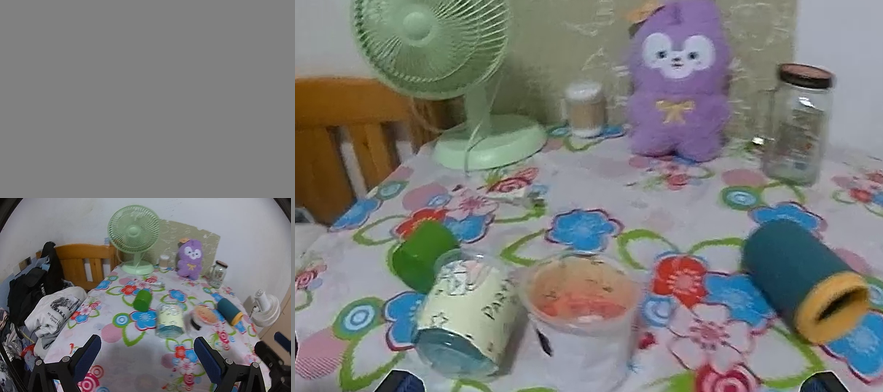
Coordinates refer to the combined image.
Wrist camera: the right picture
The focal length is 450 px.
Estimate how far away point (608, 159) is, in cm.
60.1
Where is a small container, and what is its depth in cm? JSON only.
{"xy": [583, 109], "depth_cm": 64.6}
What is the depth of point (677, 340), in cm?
33.7
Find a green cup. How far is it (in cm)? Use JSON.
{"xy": [420, 250], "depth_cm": 36.7}
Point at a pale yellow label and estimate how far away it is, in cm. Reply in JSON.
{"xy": [469, 316], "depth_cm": 28.2}
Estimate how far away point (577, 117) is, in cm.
65.6
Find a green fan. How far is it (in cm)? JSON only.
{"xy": [444, 43], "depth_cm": 45.9}
